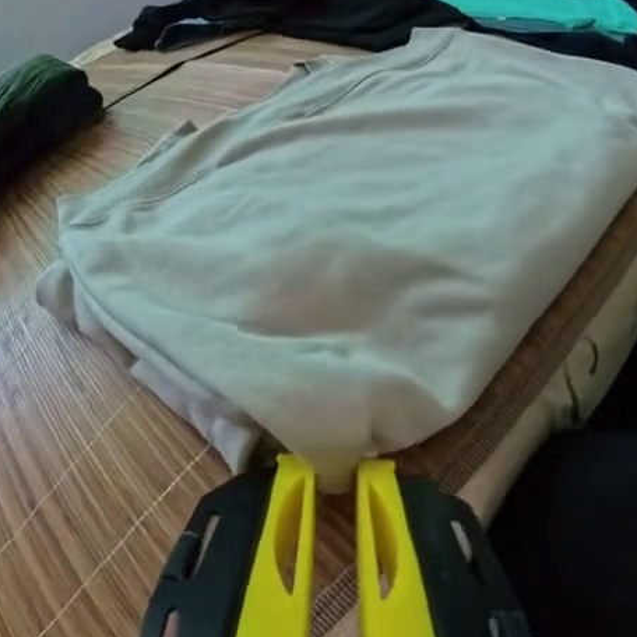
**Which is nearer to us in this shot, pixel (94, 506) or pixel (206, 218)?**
pixel (94, 506)

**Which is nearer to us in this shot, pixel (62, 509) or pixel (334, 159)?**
pixel (62, 509)

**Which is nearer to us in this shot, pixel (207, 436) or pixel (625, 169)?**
pixel (207, 436)

